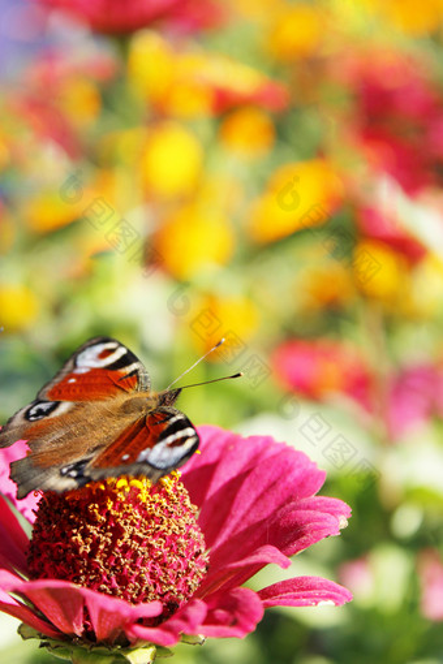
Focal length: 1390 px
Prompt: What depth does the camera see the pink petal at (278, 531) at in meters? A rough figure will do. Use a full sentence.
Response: In camera coordinates, the pink petal at (278, 531) has a depth of 0.21m.

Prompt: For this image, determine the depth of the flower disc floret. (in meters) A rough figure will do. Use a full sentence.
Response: From the look of it, the flower disc floret is 0.21m from the camera.

